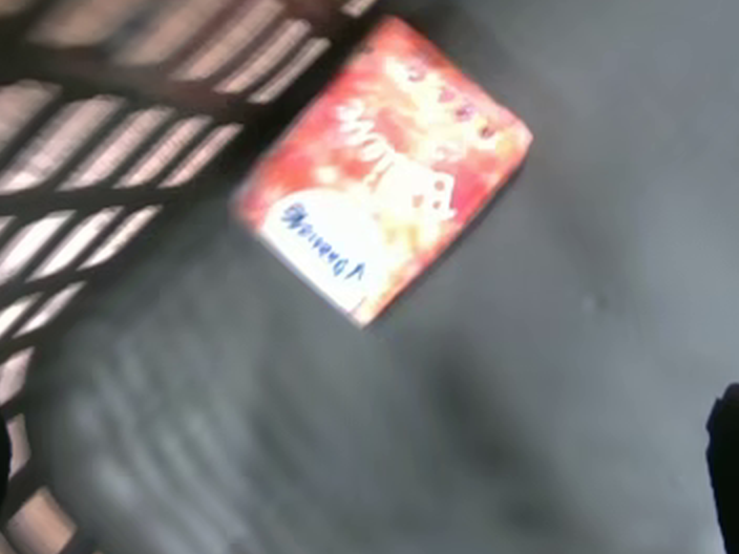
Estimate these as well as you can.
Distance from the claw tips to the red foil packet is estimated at 10.4 cm.
